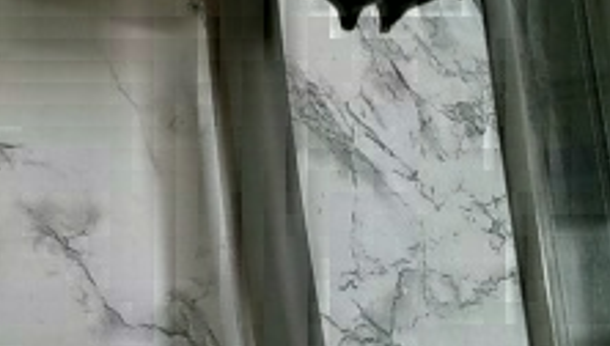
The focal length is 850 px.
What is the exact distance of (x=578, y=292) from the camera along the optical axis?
32.2 centimetres

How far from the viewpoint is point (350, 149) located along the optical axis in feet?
0.860

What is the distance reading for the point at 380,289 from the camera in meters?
0.261

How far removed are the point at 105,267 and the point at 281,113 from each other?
0.170ft

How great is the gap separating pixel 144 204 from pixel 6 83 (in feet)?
0.141

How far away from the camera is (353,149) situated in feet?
0.863

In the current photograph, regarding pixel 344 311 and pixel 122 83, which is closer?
pixel 122 83

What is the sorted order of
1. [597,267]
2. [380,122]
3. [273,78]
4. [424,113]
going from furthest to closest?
1. [597,267]
2. [424,113]
3. [380,122]
4. [273,78]

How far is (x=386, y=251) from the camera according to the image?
26.7cm

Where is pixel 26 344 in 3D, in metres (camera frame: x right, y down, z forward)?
(-0.056, 0.035, 0.167)

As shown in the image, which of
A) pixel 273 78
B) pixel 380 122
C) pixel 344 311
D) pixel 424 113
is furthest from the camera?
pixel 424 113

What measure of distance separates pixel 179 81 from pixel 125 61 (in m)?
0.017

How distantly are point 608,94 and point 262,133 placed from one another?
189 mm

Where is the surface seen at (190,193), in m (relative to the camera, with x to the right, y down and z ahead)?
(-0.028, 0.005, 0.208)

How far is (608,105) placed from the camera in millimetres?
325

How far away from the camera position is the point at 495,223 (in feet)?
1.053

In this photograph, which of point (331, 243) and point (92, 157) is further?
point (331, 243)

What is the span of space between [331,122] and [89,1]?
0.294 feet

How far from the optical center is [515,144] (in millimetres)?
335

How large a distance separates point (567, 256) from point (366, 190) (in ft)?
0.330

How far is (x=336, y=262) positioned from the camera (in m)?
0.248

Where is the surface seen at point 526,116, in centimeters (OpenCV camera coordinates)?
(8.4, -2.2, 33.6)

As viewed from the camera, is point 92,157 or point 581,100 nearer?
point 92,157
